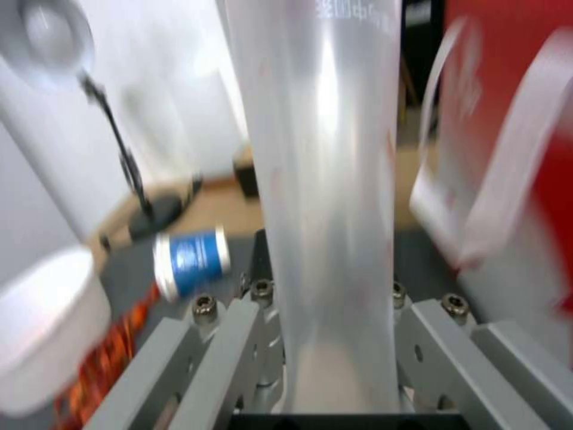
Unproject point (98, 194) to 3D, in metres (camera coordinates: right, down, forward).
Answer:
(-0.697, -0.058, 1.063)

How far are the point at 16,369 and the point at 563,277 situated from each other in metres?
0.627

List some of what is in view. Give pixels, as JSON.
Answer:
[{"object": "cup", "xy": [328, 178]}]

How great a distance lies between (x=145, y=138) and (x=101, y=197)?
350 mm

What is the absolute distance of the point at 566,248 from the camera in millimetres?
190

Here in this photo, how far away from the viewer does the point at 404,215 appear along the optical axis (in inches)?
19.52

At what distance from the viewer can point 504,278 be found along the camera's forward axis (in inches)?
10.46

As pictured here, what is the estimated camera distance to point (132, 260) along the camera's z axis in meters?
0.666

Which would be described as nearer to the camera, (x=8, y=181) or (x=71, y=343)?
(x=71, y=343)

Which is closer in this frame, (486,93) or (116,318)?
(486,93)

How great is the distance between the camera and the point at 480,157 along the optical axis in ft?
0.856

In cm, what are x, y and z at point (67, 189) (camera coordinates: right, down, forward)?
(-84.9, -7.5, 111.0)

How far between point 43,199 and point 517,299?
4.536 ft

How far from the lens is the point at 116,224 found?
0.828m

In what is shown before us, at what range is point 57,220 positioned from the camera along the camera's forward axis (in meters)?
1.110

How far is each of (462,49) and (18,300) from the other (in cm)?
77.7

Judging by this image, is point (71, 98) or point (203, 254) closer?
point (203, 254)

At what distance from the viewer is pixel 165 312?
513 millimetres
